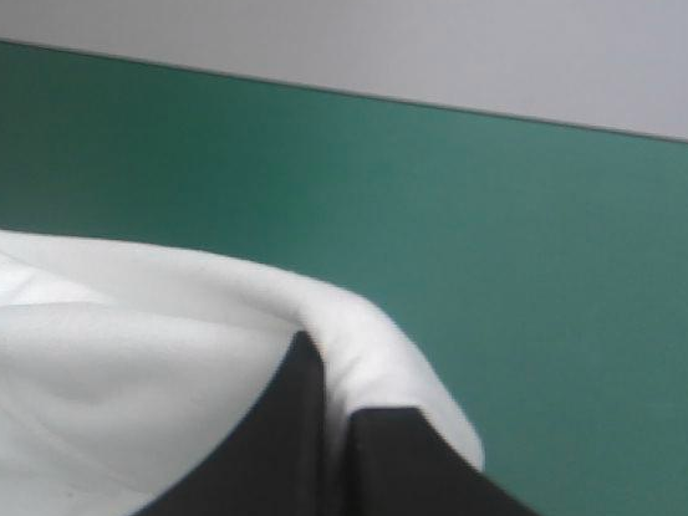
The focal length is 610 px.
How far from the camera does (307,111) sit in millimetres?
378

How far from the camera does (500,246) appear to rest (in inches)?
13.19

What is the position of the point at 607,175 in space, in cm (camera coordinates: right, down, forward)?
(14.8, -4.6, 34.9)

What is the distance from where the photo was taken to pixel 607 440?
11.53 inches

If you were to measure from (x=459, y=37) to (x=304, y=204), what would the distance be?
154 millimetres

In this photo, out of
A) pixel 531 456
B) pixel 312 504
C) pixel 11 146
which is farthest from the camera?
pixel 11 146

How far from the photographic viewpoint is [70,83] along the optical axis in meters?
0.395

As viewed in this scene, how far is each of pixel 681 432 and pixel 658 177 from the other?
0.137m

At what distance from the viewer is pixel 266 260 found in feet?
1.116

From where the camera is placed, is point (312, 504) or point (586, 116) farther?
point (586, 116)

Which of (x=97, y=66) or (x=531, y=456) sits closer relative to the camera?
(x=531, y=456)

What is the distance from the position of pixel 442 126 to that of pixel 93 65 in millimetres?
234

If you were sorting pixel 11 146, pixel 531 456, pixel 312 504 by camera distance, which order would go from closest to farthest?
pixel 312 504 < pixel 531 456 < pixel 11 146

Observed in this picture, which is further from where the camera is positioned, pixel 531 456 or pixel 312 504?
pixel 531 456

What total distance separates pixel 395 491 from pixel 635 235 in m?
0.305

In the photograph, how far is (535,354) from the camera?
31.0cm

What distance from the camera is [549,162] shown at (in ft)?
1.164

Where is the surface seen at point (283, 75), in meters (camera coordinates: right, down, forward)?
(-0.039, -0.119, 0.390)

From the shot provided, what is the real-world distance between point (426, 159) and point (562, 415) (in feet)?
0.507

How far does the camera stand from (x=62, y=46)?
407 mm

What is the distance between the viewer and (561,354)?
1.016ft

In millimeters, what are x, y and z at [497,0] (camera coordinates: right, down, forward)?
(101, -170, 401)

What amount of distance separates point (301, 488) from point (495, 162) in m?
0.311
